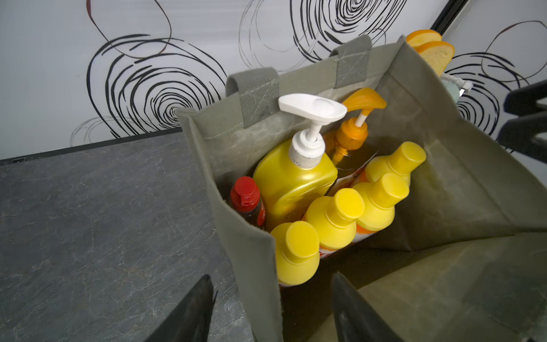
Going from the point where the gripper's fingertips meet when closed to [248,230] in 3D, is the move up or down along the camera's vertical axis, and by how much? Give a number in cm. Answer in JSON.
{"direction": "up", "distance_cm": 1.9}

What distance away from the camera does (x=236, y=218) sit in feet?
0.365

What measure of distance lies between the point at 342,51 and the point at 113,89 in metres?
0.478

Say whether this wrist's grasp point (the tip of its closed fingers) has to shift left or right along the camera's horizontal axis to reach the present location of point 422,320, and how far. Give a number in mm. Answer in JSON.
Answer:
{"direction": "right", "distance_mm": 108}

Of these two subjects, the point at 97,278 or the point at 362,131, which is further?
the point at 97,278

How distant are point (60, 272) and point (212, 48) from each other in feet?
1.580

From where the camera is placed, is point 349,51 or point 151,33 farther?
point 151,33

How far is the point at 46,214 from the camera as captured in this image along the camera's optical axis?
36.4 centimetres

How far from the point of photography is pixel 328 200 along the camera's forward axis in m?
0.200

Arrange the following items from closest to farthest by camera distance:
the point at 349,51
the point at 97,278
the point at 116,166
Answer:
1. the point at 349,51
2. the point at 97,278
3. the point at 116,166

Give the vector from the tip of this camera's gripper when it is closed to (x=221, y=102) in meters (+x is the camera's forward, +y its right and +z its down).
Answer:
(0.042, -0.036, -0.098)

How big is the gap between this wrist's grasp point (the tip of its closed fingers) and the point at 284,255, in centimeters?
6.5

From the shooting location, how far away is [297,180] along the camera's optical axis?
0.205 m

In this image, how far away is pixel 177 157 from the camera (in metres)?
0.456

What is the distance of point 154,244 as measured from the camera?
1.169ft

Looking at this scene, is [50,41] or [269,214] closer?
[269,214]

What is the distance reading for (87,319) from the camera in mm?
294

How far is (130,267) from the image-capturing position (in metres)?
0.334

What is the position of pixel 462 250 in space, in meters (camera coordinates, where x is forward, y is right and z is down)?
(0.171, 0.171, 0.065)

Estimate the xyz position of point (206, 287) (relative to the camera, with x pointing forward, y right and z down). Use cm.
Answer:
(8.6, -2.9, 4.8)

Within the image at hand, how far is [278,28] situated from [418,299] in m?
0.504

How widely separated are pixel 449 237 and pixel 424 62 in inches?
6.82

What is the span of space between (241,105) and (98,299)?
38.5 centimetres

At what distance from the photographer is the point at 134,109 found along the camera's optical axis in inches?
18.20

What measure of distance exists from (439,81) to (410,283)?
17.8 cm

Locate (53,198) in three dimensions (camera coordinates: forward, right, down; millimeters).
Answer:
(379, -435, 48)

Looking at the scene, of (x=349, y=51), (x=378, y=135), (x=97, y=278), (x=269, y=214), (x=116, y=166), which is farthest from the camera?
(x=116, y=166)
